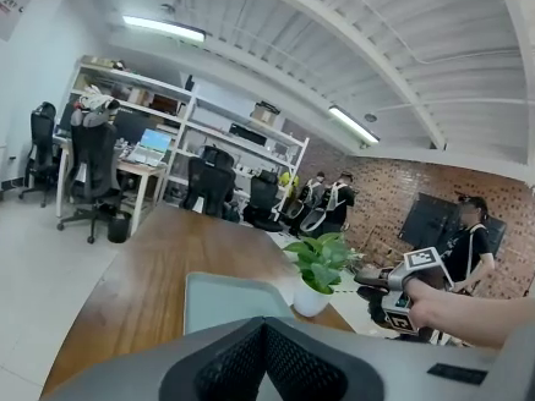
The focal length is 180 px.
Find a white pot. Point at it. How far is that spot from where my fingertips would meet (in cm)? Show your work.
Where the fingertips would meet: pixel (279, 308), depth ≈ 11.0 cm
White pot: pixel (309, 301), depth ≈ 42.7 cm
Ahead = object depth − fingertip depth = 42.7 − 11.0 = 31.7 cm
Right of the fingertips ≈ 9.7 cm
Down from the fingertips ≈ 13.9 cm
Straight-line distance = √(ahead² + right² + down²) = √(31.7² + 9.7² + 13.9²) = 35.9 cm
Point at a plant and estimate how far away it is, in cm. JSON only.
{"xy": [311, 256], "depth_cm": 45.2}
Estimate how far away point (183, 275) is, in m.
0.42
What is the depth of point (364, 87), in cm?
233.9
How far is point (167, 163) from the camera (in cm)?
260.3
